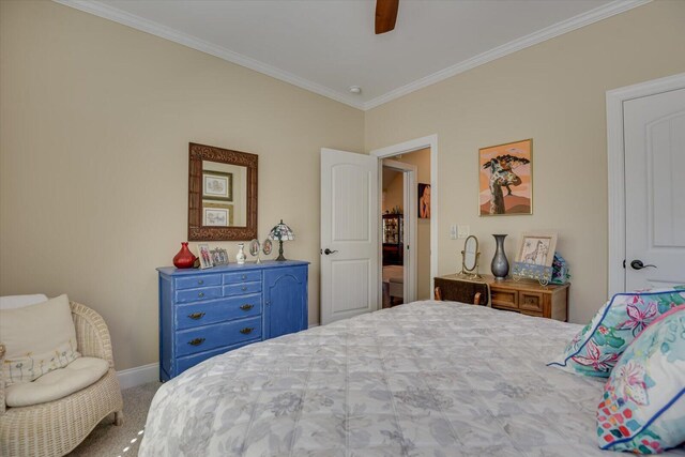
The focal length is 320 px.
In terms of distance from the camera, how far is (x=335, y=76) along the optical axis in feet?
11.2

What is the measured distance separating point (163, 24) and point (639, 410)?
135 inches

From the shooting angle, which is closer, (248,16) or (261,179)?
(248,16)

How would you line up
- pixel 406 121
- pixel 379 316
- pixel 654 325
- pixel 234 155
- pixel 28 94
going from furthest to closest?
pixel 406 121, pixel 234 155, pixel 28 94, pixel 379 316, pixel 654 325

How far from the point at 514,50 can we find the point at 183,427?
11.3 feet

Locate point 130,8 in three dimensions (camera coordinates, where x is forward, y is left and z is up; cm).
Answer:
(236, 156, 162)

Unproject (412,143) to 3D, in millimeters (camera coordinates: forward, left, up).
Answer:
(3607, -784, 946)

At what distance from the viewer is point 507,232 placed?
284cm

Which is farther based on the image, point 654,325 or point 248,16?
point 248,16

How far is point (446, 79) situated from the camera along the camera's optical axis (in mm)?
3305

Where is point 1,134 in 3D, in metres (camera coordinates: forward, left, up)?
(2.01, 2.13, 0.59)

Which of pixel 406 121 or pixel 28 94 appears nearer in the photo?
pixel 28 94

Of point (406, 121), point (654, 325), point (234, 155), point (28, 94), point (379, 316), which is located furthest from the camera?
point (406, 121)

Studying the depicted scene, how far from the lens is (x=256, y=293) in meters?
2.66

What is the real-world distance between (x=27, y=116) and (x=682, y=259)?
4295mm

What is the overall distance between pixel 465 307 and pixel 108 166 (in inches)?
104

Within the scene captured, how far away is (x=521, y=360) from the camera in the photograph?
1.12 m

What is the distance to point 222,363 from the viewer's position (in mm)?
1084

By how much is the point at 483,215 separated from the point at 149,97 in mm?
3023

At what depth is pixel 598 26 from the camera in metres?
2.39

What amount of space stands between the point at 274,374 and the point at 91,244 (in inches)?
81.6

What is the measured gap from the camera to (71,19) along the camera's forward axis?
7.38 feet

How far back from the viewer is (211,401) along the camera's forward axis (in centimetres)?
86
